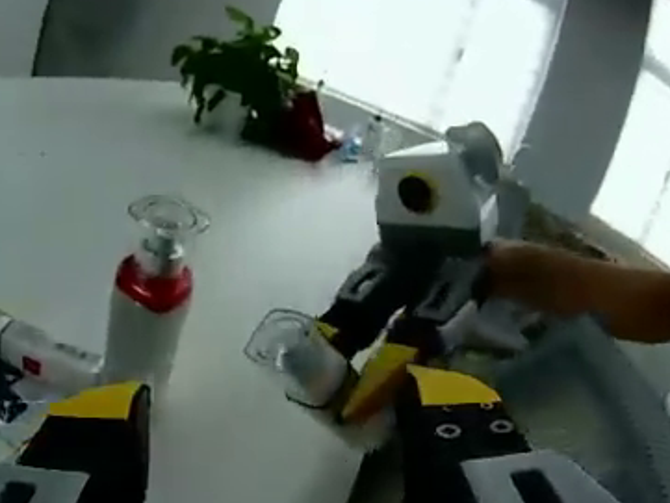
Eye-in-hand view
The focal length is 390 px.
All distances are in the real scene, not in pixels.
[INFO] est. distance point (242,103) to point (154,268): 89.5 cm.
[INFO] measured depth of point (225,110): 98.8 cm.
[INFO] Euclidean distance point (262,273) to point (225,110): 66.8 cm.
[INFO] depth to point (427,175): 23.1 cm.
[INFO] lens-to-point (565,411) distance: 20.6 cm.
